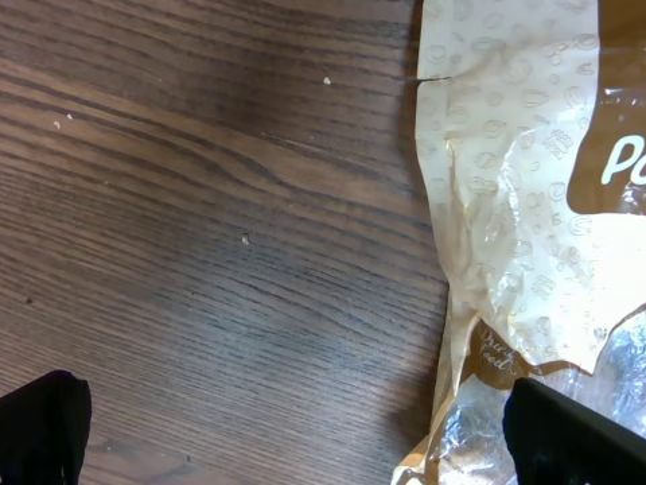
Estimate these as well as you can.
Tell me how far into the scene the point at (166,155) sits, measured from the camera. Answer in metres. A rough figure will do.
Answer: 0.15 m.
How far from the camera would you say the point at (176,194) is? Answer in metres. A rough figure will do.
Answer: 0.16 m.
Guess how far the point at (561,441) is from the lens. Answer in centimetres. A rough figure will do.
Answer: 8 cm.
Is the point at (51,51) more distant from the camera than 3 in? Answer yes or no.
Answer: Yes.
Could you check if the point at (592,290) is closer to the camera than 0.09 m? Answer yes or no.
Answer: No.
